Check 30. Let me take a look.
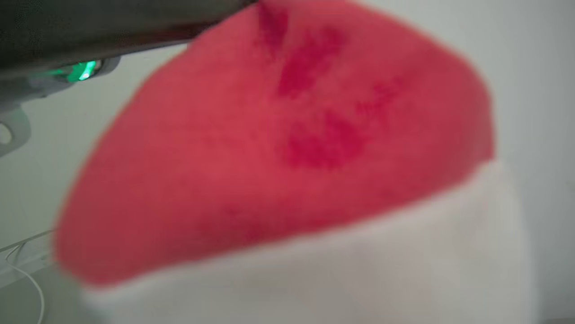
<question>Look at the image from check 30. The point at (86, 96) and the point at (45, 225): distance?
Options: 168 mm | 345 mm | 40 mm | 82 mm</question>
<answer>345 mm</answer>
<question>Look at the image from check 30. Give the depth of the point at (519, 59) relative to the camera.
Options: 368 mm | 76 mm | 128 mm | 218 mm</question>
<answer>368 mm</answer>
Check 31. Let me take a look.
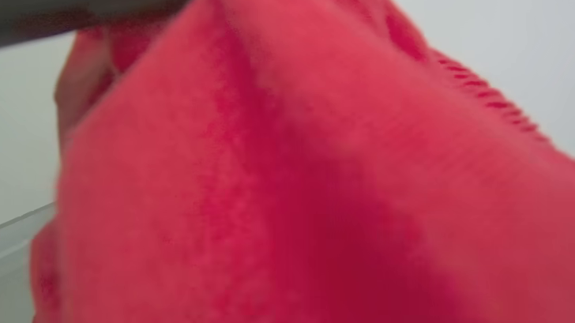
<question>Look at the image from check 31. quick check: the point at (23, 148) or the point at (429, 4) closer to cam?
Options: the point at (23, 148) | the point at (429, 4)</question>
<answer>the point at (429, 4)</answer>
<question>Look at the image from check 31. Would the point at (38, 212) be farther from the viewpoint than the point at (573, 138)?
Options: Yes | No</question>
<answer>Yes</answer>
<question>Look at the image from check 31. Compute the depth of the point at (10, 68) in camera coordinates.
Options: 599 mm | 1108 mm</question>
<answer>599 mm</answer>
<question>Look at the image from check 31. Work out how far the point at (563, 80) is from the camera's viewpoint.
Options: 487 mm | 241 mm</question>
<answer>487 mm</answer>
